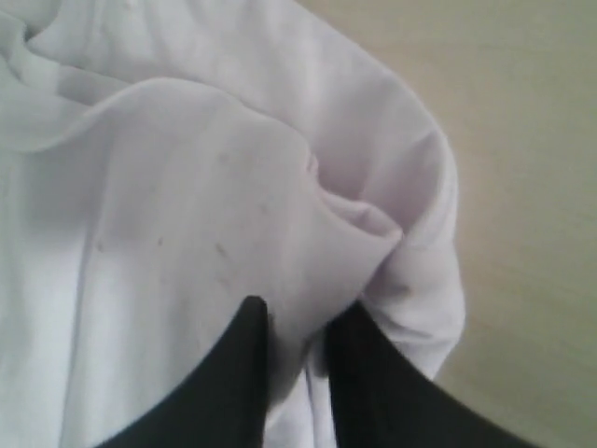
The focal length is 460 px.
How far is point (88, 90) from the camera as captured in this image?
14.7 centimetres

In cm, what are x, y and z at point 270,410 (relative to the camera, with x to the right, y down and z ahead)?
(-0.7, 5.6, 12.6)

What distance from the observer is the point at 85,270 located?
162 millimetres

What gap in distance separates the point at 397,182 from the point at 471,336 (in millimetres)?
44

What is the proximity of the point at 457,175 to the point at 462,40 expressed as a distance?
1.16 inches

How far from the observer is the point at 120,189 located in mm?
152

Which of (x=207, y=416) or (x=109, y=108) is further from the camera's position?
(x=109, y=108)

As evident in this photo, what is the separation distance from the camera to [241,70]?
0.13 meters

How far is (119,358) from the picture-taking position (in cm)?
16.2

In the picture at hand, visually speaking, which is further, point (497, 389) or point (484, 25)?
point (497, 389)

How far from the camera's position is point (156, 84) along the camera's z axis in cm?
13.5

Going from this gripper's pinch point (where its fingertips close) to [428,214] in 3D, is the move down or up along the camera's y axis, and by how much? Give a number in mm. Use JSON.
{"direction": "up", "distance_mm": 30}

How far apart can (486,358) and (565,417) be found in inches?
0.88

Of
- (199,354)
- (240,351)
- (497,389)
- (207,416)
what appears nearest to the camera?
(207,416)

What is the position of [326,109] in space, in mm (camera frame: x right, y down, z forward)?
(8, -25, 121)

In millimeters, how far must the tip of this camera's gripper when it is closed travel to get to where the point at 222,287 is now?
30

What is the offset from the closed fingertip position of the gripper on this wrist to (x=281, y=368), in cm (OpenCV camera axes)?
(-0.4, 1.1, 0.0)

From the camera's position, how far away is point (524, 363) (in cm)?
11.5

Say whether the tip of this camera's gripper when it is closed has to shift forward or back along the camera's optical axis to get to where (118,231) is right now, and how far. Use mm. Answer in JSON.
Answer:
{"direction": "forward", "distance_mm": 35}

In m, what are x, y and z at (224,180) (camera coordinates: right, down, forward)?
(-0.021, -0.007, 0.135)

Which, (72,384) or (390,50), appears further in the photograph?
(72,384)

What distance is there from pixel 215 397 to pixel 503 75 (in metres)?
0.08

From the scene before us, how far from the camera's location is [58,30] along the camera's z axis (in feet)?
0.49

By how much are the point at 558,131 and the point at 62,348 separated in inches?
6.82

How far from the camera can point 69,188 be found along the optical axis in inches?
6.19

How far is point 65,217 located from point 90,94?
44 mm

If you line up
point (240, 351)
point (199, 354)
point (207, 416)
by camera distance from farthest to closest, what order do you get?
point (199, 354) > point (240, 351) > point (207, 416)
